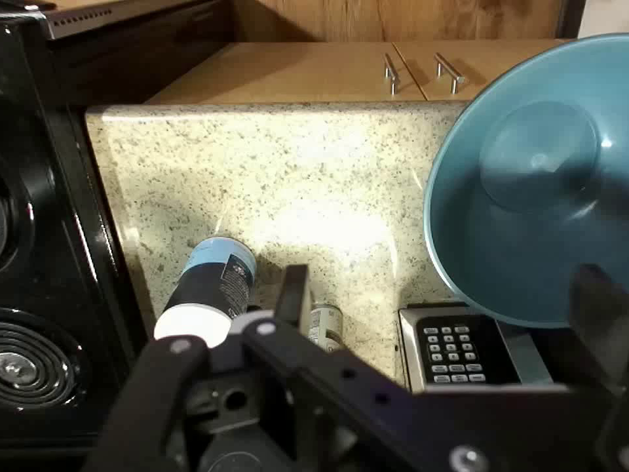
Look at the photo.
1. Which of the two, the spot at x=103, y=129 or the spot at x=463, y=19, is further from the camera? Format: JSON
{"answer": "spot at x=463, y=19"}
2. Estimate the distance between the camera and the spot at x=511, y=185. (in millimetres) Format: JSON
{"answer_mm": 546}
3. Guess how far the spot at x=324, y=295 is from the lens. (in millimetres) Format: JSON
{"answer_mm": 647}
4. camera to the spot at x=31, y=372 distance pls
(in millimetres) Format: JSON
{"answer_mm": 649}
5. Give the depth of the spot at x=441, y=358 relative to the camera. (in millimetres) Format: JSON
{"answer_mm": 548}
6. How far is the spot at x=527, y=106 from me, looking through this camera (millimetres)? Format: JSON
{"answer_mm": 494}
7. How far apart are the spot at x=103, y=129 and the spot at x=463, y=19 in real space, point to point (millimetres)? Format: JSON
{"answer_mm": 1011}
